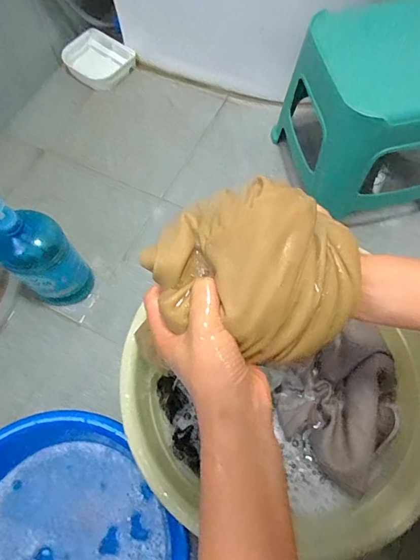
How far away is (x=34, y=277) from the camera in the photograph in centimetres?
60.6

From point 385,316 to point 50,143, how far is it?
2.565 ft

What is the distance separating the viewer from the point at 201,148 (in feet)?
2.744

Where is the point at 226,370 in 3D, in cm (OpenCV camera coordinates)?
(1.1, 6.0, 26.4)

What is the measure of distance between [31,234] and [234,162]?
442 mm

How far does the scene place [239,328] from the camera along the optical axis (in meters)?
0.270

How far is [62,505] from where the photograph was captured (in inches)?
22.00

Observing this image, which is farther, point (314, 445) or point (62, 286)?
point (62, 286)

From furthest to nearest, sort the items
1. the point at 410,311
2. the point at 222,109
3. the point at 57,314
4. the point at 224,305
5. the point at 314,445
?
the point at 222,109, the point at 57,314, the point at 314,445, the point at 410,311, the point at 224,305

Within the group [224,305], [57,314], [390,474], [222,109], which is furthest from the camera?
[222,109]

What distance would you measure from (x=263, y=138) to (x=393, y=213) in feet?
1.001

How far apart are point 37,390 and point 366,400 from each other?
513mm

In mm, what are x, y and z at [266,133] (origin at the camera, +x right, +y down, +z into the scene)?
(120, -312, 838)

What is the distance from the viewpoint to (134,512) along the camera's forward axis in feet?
1.816

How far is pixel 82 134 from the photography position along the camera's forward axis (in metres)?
0.854

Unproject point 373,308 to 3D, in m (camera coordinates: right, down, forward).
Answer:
(0.136, 0.024, 0.329)

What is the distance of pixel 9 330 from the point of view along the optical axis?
2.263ft

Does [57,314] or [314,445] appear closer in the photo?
[314,445]

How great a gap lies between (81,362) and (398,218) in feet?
2.085

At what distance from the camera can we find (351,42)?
560 millimetres

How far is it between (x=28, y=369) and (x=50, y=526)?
9.58 inches

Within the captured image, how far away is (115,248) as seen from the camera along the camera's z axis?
744mm
